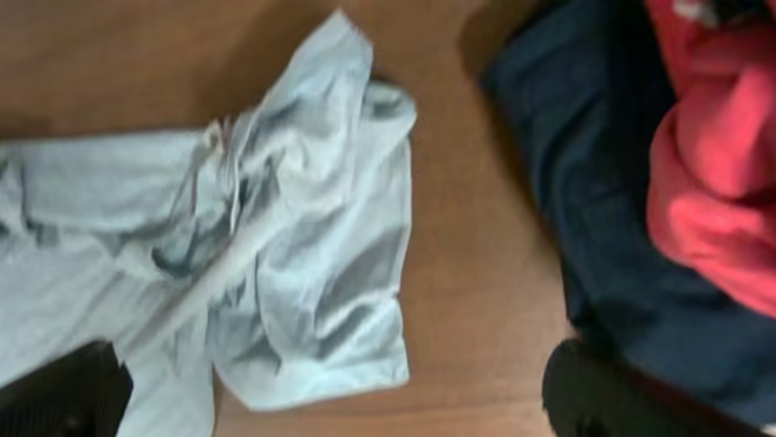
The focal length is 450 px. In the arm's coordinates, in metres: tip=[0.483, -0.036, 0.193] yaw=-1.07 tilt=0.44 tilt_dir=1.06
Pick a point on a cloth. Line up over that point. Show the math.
Cloth: pixel (715, 187)
Going straight down, the gripper lands at: (410, 285)
Error right in the picture ≈ 0.123 m
Error up in the picture ≈ 0.054 m
Picture right, in the arm's axes = (cos(yaw), sin(yaw)) = (cos(-1.07), sin(-1.07)) = (0.480, -0.877)
Picture up, in the arm's axes = (-sin(yaw), cos(yaw)) = (0.877, 0.480)
Move = error right × picture right + error up × picture up = 0.123 × (0.480, -0.877) + 0.054 × (0.877, 0.480) = (0.106, -0.082) m
New position = tip + move = (0.483, -0.036) + (0.106, -0.082) = (0.589, -0.118) m
Distance to move = √(0.106² + (-0.082)²) = 0.134 m
Lined up to begin with (within 0.02 m)? 0.134 ≥ 0.02, so no
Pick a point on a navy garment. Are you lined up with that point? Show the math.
Navy garment: pixel (577, 83)
Going straight down, the gripper lands at: (410, 285)
Error right in the picture ≈ 0.081 m
Error up in the picture ≈ 0.107 m
Picture right, in the arm's axes = (cos(yaw), sin(yaw)) = (cos(-1.07), sin(-1.07)) = (0.480, -0.877)
Picture up, in the arm's axes = (-sin(yaw), cos(yaw)) = (0.877, 0.480)
Move = error right × picture right + error up × picture up = 0.081 × (0.480, -0.877) + 0.107 × (0.877, 0.480) = (0.133, -0.020) m
New position = tip + move = (0.483, -0.036) + (0.133, -0.020) = (0.616, -0.056) m
Distance to move = √(0.133² + (-0.020)²) = 0.134 m
Lined up (within 0.02 m)? 0.134 ≥ 0.02, so no
